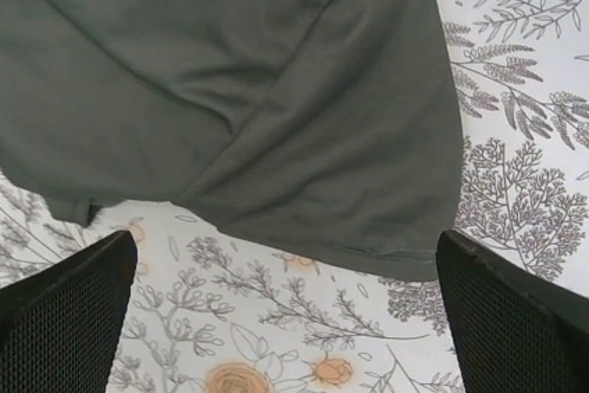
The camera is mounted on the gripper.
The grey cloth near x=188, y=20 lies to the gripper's left.
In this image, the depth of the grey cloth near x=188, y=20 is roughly 8.5 in.
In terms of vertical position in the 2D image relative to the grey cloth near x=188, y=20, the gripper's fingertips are further down.
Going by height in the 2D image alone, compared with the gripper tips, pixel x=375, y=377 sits lower.
